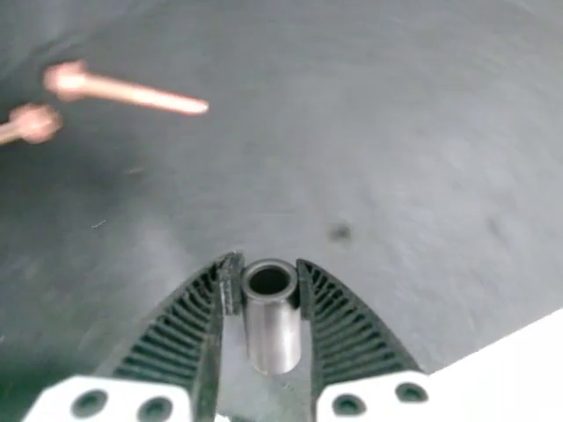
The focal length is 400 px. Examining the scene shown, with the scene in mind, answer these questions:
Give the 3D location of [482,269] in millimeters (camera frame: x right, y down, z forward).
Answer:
(148, 46, 288)

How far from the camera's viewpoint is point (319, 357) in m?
0.089

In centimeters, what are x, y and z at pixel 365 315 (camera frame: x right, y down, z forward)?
(2.2, 2.8, 10.1)

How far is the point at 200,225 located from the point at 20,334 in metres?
0.135

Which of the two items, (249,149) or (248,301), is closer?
(248,301)

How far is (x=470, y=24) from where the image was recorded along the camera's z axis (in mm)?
244

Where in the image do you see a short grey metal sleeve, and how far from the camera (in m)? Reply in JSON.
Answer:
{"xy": [270, 316], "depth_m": 0.121}

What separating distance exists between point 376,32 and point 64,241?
0.747 feet

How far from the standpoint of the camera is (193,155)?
0.805ft

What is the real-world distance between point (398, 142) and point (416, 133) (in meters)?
0.013

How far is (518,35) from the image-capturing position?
0.823 feet

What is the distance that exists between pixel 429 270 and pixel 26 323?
0.271 metres

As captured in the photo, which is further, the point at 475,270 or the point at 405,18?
the point at 475,270

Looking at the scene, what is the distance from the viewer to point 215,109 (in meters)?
0.241

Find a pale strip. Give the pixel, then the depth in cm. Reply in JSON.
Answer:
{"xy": [520, 368], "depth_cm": 30.8}

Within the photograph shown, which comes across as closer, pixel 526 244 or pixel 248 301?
pixel 248 301

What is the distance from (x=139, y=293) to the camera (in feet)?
0.851

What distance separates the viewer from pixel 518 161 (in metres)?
0.273

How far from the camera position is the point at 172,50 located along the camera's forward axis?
0.231m
